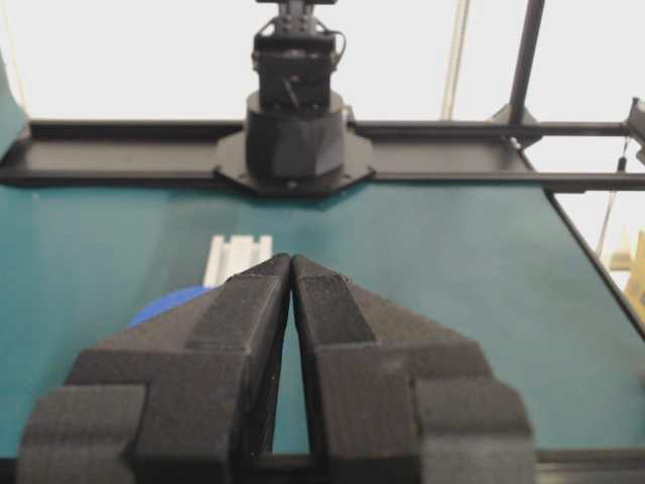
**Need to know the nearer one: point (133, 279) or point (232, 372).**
Point (232, 372) is closest.

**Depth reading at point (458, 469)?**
It's about 7.2 centimeters away.

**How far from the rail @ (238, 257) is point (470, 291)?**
Somewhere around 23.7 centimeters.

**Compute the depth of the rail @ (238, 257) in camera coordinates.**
66.8 centimeters, roughly.

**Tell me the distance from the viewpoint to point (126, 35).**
Maybe 117.3 centimeters.

